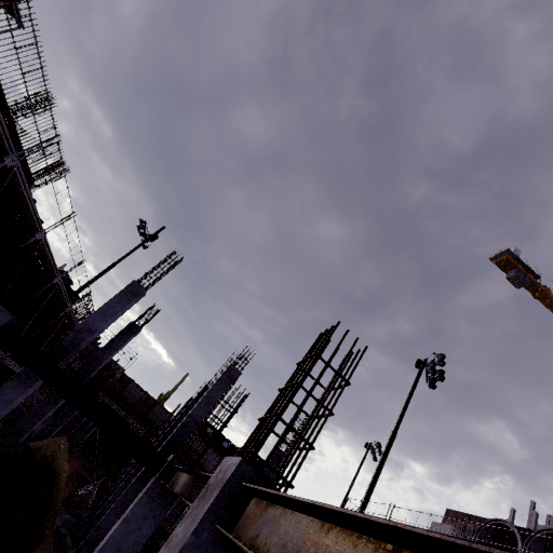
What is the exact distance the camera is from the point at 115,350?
54.9 feet

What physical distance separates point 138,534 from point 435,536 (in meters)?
7.31

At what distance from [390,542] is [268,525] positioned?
1.23 metres

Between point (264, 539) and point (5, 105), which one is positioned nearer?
point (264, 539)

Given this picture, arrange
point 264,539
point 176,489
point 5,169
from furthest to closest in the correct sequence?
point 5,169, point 176,489, point 264,539

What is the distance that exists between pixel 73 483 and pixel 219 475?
25094 mm

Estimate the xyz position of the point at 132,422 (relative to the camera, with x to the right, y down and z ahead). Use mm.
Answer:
(-9615, 9833, 22655)

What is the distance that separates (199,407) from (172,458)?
5.40m

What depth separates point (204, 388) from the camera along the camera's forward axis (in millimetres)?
17483

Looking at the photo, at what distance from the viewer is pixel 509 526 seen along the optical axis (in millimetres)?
10763

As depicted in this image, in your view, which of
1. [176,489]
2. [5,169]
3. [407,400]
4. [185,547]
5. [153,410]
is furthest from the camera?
[153,410]

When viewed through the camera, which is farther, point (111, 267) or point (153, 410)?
point (153, 410)

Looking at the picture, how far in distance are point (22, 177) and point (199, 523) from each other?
12116 mm

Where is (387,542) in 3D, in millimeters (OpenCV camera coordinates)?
(467, 1125, 1408)

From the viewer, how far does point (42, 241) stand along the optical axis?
14.3 meters

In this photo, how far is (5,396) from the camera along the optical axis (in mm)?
10443

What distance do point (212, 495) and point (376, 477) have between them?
18755mm

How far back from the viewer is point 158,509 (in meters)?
6.59

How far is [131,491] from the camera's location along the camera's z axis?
1053cm

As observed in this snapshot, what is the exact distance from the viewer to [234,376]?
1331cm

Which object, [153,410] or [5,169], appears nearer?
[5,169]

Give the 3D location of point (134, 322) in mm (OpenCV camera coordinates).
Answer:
(-7283, 2413, 17647)

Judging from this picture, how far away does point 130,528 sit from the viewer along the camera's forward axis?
6305 mm
